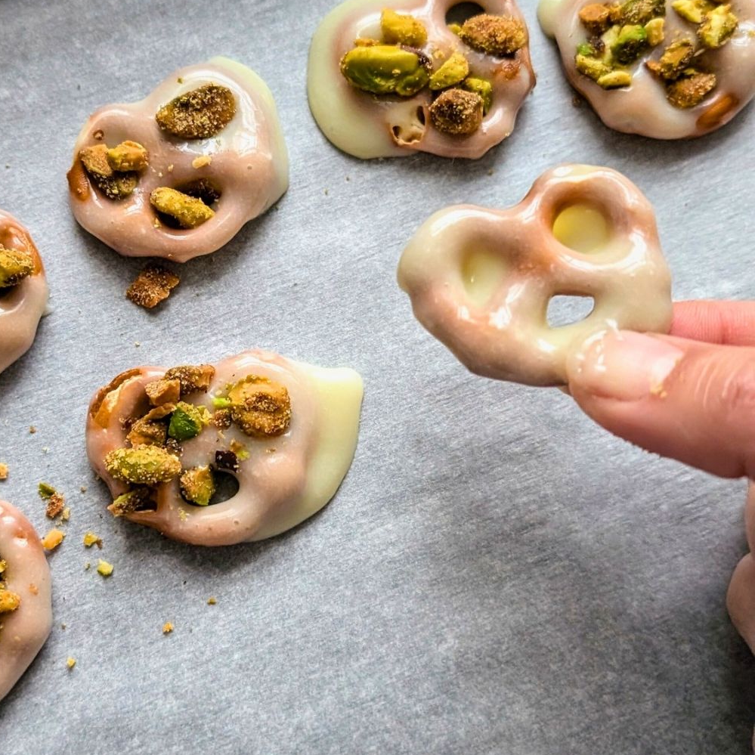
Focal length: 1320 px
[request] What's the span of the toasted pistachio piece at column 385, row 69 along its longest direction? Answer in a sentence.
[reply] It's 1.7cm long.
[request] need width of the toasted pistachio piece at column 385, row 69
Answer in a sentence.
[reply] It's about 1.0cm across.
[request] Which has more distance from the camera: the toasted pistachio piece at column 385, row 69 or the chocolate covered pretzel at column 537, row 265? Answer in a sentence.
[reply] The toasted pistachio piece is deeper.
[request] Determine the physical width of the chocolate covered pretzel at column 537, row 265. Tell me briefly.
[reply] About 4.0cm.
